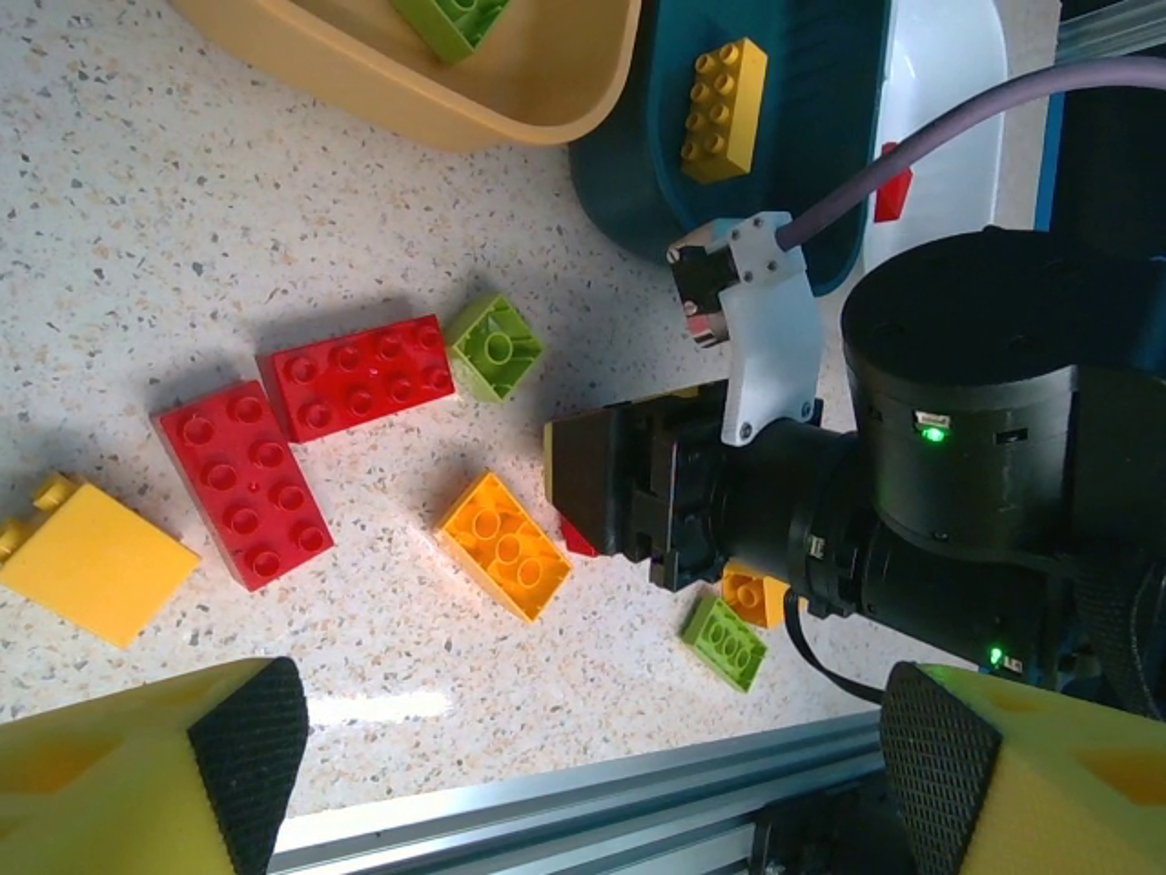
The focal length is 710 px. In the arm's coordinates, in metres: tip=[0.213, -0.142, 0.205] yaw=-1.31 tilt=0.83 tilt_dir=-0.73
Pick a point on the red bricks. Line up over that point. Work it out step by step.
Red bricks: at (239, 478)
Going straight down, the gripper lands at: (225, 520)
Offset right in the image: about 0.005 m
Offset up in the image: about 0.013 m
Image right, in the arm's axes = (cos(yaw), sin(yaw)) = (cos(-1.31), sin(-1.31)) = (0.258, -0.966)
Image up, in the arm's axes = (-sin(yaw), cos(yaw)) = (0.966, 0.258)
Move = offset right * image right + offset up * image up = 0.005 * (0.258, -0.966) + 0.013 * (0.966, 0.258) = (0.014, -0.001) m
New position = tip + move = (0.213, -0.142) + (0.014, -0.001) = (0.227, -0.143) m
Distance to move = sqrt(0.014^2 + (-0.001)^2) = 0.014 m
Lined up already (within 0.02 m)? 0.014 < 0.02, so yes
